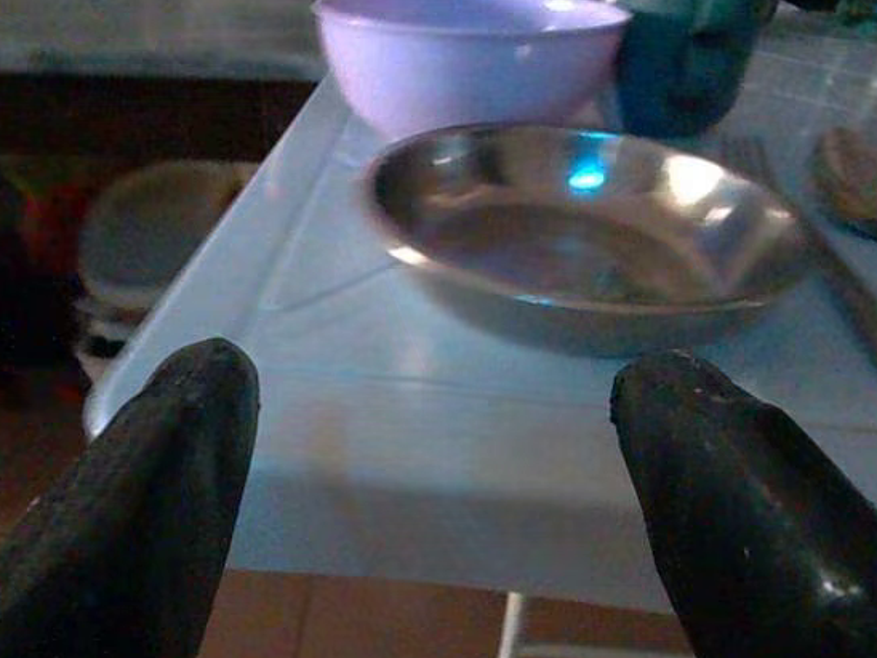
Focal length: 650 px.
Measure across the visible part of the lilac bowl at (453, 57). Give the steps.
True size ≈ 12.4 cm
Edges: (329, 69), (619, 43)
Size in the image = sqrt((619 - 329)^2 + (69 - 43)^2) = 291 px
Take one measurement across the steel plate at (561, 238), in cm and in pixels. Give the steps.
True size ≈ 12.1 cm
Edges: (372, 213), (804, 270)
Size in the image = sqrt((804 - 372)^2 + (270 - 213)^2) = 436 px
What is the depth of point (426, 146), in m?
0.231
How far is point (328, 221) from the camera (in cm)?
25.0
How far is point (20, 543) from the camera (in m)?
0.058
